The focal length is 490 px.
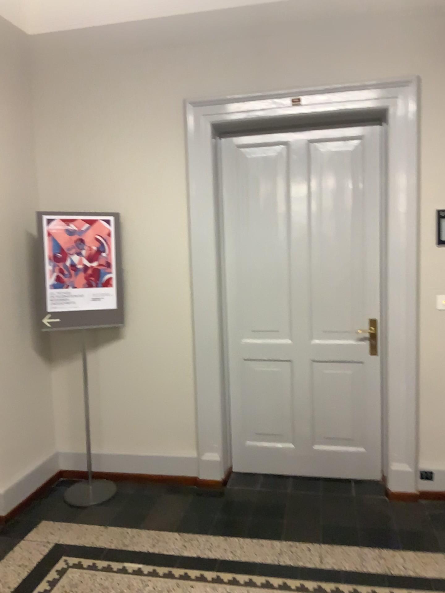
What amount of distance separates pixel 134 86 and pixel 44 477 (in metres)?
2.61

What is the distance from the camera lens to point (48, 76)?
10.8ft

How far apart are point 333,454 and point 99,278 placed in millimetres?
1931

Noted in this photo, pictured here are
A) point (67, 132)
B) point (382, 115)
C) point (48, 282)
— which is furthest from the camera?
point (67, 132)

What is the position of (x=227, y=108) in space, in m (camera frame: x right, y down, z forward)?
(0.03, -1.10, 3.01)

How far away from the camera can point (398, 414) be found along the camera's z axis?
3068 mm

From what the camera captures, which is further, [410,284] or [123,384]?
[123,384]

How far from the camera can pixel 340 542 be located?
2.59m

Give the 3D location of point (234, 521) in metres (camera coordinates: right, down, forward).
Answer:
(0.07, 1.31, 2.81)

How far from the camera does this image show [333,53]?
2912mm

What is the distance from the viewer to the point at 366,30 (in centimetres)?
288

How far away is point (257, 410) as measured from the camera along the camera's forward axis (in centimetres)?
339

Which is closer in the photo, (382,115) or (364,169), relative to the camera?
(382,115)

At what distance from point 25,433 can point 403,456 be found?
2.38 meters

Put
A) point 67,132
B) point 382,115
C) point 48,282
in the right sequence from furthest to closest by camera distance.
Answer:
1. point 67,132
2. point 48,282
3. point 382,115

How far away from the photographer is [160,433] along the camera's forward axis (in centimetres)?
335

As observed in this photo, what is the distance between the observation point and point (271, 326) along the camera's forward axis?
3.31m

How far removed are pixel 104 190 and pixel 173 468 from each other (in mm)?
1910

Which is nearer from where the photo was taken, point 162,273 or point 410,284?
point 410,284

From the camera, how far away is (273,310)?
330 centimetres

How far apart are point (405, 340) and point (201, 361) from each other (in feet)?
4.12

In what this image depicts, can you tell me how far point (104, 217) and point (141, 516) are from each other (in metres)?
1.82

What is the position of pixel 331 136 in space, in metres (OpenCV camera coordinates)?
(0.69, -0.97, 3.12)
